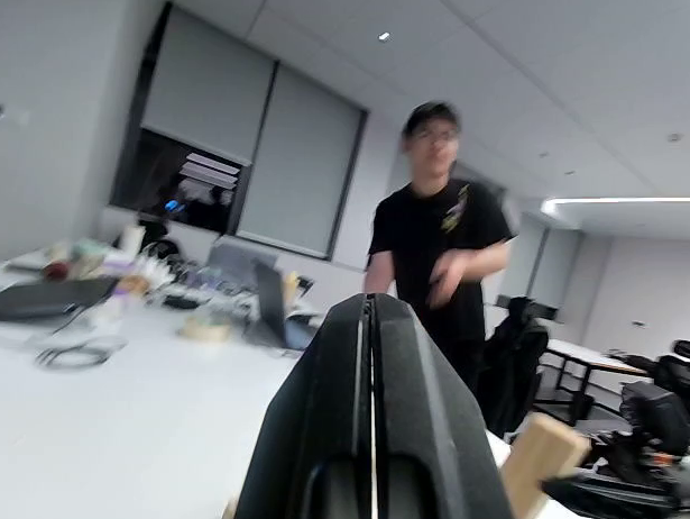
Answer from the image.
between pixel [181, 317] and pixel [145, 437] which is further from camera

pixel [181, 317]

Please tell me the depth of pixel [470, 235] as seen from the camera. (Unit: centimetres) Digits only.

108.3

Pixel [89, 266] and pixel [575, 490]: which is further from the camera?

pixel [89, 266]

